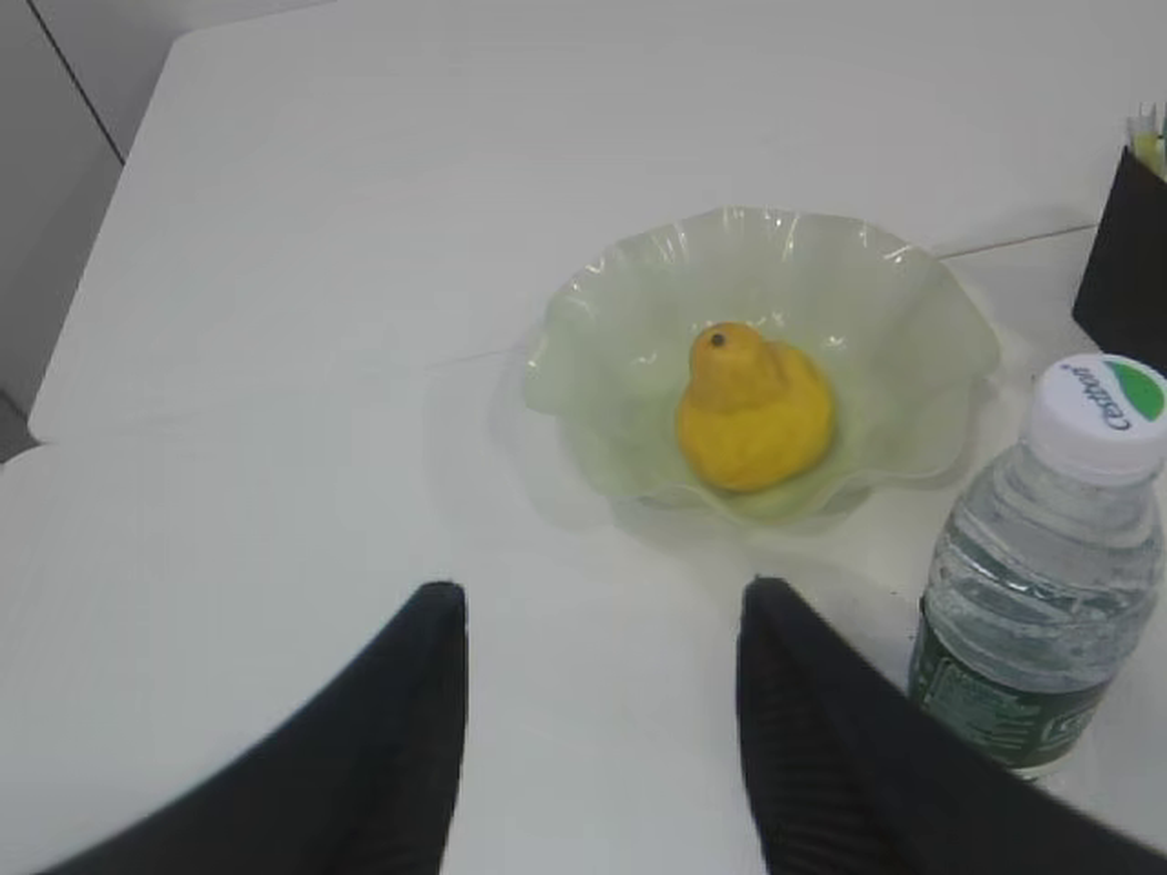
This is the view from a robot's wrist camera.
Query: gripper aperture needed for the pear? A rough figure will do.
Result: Close to 3 inches.
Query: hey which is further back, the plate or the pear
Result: Probably the plate.
